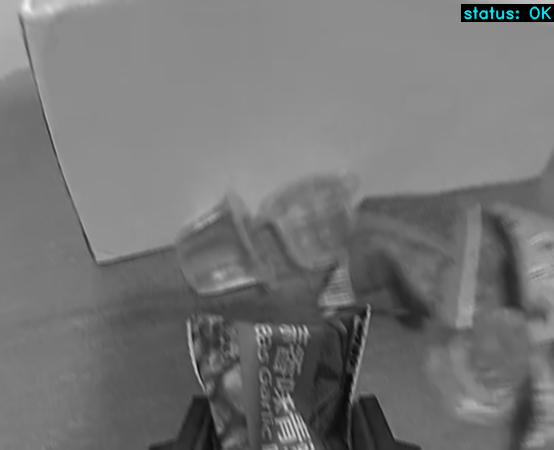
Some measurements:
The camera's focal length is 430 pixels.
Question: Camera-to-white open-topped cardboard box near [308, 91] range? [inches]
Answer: 6.3 inches

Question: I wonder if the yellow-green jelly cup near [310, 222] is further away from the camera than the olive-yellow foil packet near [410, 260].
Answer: Yep

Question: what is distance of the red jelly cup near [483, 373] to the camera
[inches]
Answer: 5.9 inches

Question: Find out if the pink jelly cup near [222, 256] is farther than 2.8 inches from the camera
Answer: Yep

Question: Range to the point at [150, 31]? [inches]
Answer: 4.9 inches

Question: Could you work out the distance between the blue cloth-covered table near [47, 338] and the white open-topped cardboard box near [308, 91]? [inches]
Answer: 5.7 inches

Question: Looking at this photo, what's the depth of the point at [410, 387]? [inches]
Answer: 6.1 inches

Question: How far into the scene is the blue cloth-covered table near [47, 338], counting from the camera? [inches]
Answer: 6.3 inches

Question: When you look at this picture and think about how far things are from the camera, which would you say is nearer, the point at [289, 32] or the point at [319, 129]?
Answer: The point at [289, 32]

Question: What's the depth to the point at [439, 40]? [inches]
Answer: 6.3 inches

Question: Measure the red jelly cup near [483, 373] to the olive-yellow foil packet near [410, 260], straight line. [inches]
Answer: 2.1 inches

